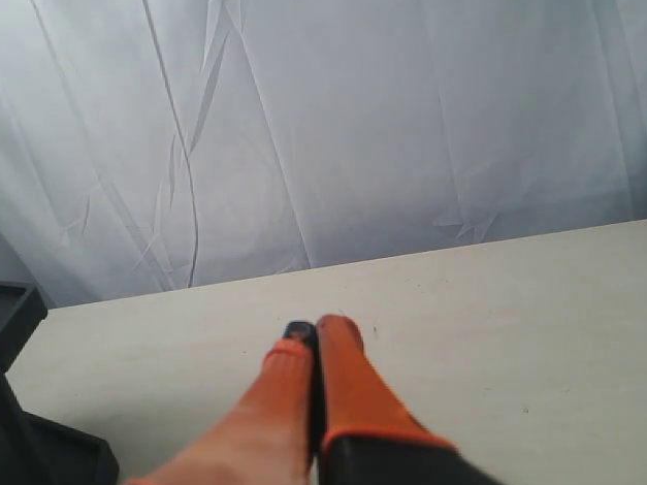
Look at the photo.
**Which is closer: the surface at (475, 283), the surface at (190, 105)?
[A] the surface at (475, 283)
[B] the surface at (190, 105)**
[A]

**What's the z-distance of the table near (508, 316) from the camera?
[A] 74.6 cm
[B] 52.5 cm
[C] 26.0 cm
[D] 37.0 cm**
[B]

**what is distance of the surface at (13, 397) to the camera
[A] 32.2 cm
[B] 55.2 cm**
[A]

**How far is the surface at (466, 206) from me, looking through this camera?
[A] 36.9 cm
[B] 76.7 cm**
[B]

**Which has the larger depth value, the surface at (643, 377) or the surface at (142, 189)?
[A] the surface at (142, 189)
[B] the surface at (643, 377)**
[A]

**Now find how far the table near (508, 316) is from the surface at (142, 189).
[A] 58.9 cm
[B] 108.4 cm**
[A]

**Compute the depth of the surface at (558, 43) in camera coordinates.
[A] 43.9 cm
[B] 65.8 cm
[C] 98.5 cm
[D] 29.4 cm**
[B]

